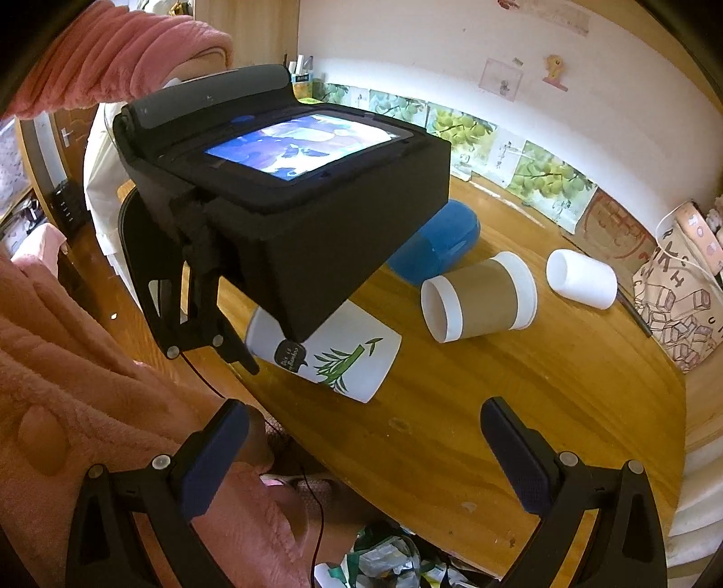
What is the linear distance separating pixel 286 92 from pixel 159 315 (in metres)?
0.11

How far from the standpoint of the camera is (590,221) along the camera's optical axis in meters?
0.37

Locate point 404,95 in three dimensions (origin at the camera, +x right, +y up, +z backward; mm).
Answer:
(82, 471, -444)

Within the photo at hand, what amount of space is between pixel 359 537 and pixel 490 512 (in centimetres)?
68.8

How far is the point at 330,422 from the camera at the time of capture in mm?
185

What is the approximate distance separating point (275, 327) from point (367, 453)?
0.10 m

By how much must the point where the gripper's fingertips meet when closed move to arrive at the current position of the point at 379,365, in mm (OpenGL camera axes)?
(7, 10, -29)

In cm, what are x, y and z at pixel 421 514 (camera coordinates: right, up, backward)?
(3.7, -13.1, -15.1)

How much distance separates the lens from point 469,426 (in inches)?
7.48

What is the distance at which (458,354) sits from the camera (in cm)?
22.5

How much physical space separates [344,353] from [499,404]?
8.8 cm

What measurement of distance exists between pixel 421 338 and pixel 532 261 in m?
0.21

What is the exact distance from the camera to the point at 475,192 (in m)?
0.40

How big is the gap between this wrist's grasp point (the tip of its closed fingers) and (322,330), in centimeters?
4.6

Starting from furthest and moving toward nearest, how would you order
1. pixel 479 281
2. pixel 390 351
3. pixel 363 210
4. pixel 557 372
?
pixel 557 372, pixel 479 281, pixel 390 351, pixel 363 210

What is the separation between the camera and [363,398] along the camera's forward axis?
6.55 inches

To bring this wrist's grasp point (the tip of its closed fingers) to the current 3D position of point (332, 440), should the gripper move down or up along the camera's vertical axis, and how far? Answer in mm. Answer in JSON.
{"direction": "down", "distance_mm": 46}

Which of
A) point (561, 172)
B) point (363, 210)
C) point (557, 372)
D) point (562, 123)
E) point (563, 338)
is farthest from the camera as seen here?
point (561, 172)

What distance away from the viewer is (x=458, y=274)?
0.20 metres

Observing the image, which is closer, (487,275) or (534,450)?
(534,450)

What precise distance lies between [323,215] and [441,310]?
6.69 inches

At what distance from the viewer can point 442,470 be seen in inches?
6.70

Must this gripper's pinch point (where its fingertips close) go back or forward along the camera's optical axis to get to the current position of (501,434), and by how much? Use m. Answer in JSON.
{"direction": "back", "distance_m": 0.041}

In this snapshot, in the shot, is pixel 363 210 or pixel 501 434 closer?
pixel 363 210

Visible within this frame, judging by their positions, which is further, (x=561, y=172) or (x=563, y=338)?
(x=561, y=172)

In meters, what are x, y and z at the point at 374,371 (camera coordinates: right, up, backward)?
(0.005, -0.030, -0.158)

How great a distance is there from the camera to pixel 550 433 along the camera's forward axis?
18.8 centimetres
